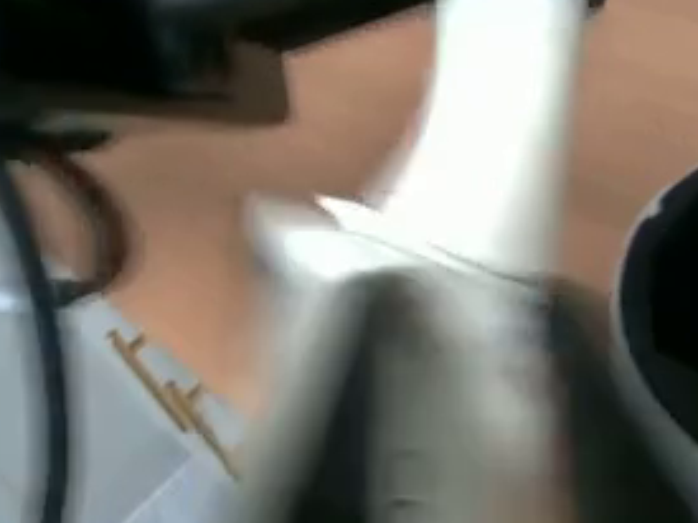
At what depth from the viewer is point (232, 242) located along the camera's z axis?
639 mm

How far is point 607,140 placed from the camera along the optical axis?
0.62 m

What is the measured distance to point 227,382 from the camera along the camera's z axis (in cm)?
54.2

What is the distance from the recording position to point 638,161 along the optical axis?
1.956 ft

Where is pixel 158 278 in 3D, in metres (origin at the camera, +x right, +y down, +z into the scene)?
(-0.141, 0.013, 0.632)

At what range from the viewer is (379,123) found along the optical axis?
70.1 cm

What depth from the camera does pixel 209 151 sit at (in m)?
0.73

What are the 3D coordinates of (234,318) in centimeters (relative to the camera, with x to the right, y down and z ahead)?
(-7.9, 4.1, 58.4)

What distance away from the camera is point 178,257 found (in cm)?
64.3

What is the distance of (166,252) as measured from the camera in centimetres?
65.1

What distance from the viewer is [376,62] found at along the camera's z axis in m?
0.77
